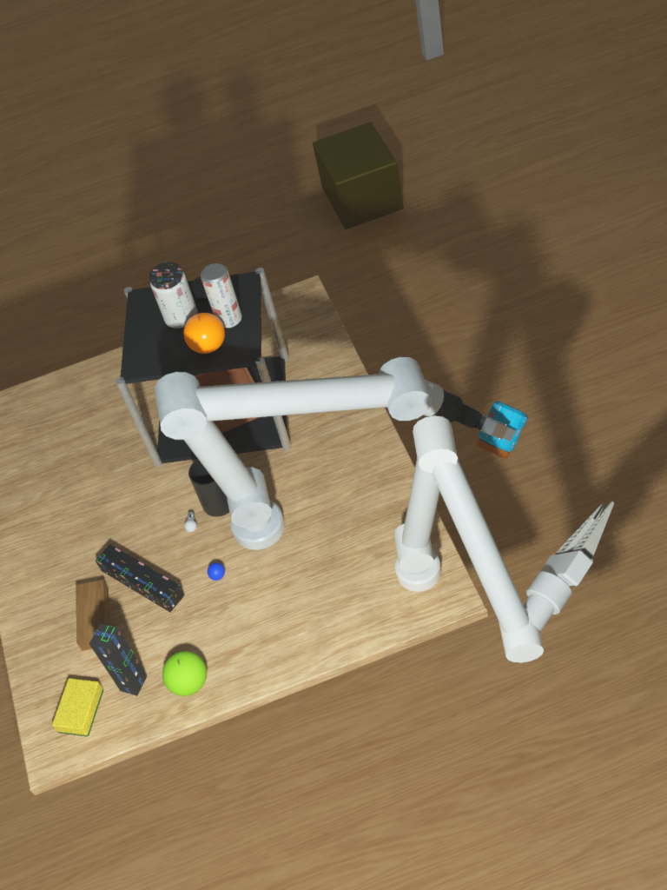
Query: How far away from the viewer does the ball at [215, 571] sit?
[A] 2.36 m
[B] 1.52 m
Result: A
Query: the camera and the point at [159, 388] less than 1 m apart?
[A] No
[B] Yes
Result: A
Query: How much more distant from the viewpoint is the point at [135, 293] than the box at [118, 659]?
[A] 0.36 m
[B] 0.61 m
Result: A
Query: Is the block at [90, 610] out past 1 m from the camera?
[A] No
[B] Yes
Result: B
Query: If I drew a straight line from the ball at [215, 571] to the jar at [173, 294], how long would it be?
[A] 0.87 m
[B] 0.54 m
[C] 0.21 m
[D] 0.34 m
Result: B
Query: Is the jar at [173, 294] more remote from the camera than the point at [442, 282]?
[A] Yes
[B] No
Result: B
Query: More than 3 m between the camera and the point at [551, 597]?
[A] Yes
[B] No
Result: B
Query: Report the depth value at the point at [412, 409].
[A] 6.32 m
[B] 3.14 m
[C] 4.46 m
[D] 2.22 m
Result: D
